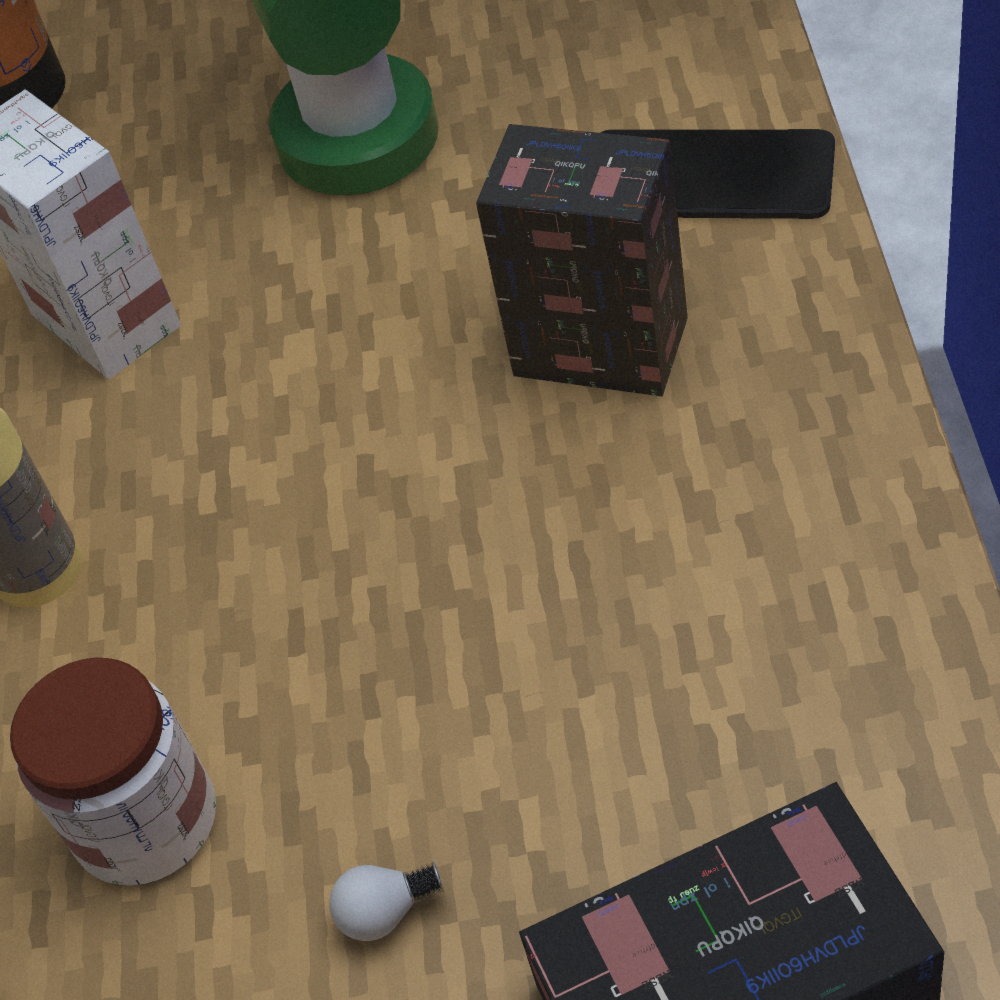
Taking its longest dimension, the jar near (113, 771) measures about 12.6 cm.
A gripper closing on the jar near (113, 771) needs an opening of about 7.9 cm.
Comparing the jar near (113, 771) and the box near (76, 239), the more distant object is the box.
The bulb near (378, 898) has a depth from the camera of 95.0 cm.
